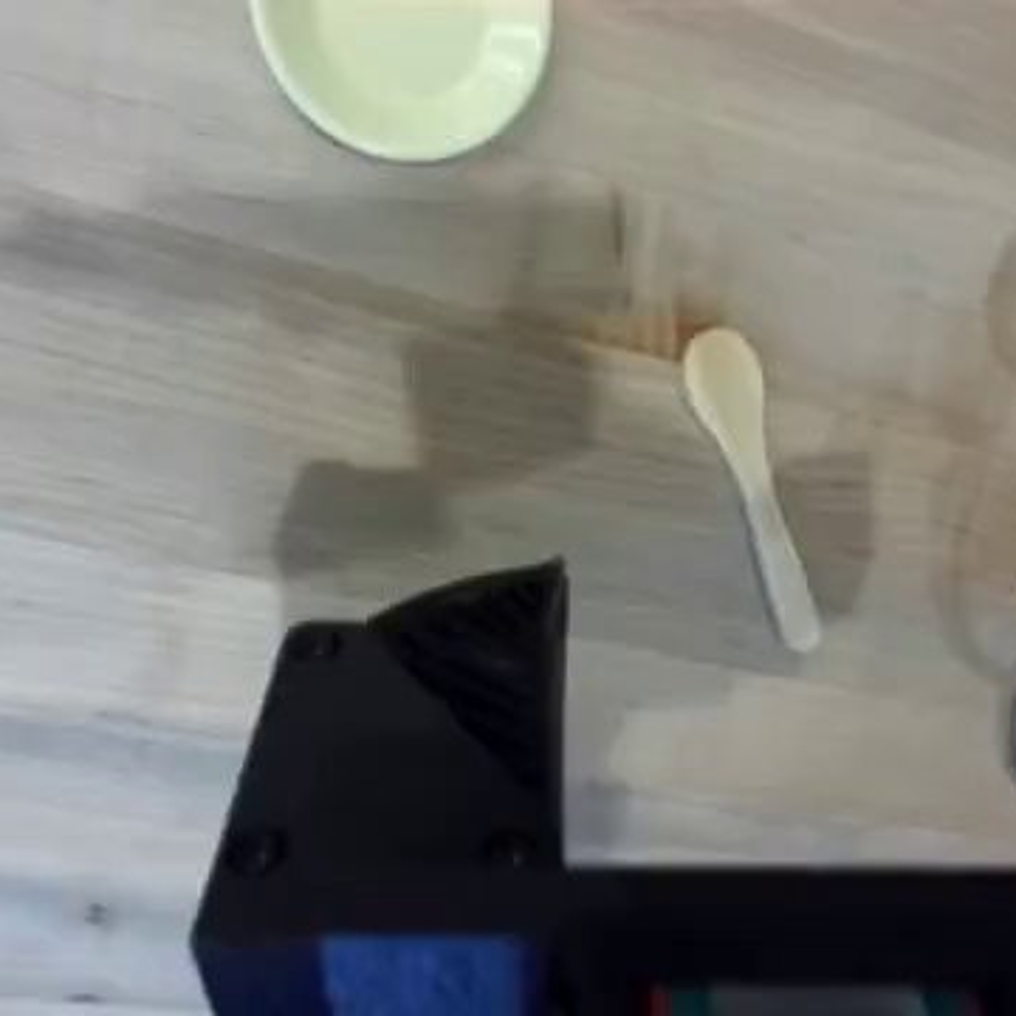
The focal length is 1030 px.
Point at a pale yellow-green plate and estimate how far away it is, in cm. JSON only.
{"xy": [407, 74], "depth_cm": 28.4}
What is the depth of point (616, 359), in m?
0.316
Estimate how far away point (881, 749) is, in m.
0.362
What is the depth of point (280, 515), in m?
0.299
